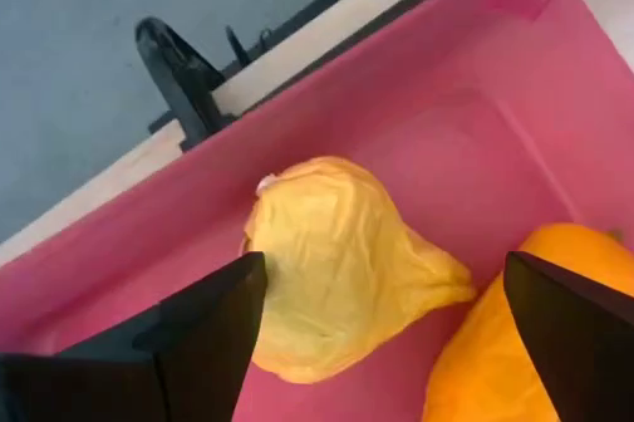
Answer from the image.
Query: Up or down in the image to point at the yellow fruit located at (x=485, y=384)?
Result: Down, in the image.
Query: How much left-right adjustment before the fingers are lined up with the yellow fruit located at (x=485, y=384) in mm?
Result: It's 30 mm right.
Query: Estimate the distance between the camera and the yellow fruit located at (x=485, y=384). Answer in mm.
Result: The camera is 124 mm from the yellow fruit located at (x=485, y=384).
